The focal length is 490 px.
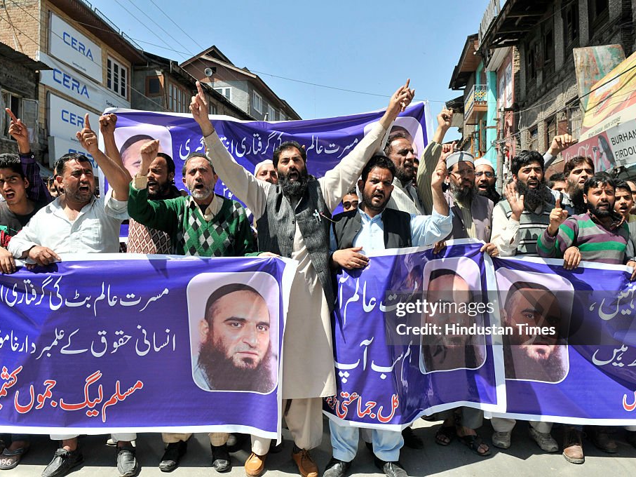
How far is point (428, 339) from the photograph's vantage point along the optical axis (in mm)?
3197

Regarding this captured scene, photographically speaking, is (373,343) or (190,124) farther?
(190,124)

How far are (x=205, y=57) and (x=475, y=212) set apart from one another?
34958 millimetres

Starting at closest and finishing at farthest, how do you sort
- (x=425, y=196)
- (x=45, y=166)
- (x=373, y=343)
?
(x=373, y=343) → (x=425, y=196) → (x=45, y=166)

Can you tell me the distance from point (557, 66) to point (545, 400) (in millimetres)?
15091

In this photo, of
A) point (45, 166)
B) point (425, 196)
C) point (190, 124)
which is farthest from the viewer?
point (45, 166)

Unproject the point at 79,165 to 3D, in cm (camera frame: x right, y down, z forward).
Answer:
(-160, -49, 329)

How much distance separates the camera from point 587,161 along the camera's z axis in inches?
173

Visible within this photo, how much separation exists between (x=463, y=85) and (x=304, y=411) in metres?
32.4

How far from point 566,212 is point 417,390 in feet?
4.89

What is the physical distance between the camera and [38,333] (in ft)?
10.4

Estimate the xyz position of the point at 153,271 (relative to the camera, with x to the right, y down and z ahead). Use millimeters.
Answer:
(-1061, 215, 3167)

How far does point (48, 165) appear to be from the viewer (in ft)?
59.7

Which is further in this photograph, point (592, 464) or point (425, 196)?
point (425, 196)

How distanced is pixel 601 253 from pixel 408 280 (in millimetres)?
1428

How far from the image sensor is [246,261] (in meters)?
3.12

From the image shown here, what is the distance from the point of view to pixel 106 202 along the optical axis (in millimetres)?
3132

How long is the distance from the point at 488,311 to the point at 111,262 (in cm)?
252

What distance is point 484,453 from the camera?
3224 millimetres

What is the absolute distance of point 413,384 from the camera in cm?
308

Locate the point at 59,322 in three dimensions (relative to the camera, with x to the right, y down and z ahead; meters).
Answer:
(-1.67, 0.54, 3.16)

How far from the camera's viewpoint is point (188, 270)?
10.3 feet

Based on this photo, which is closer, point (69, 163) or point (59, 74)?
point (69, 163)
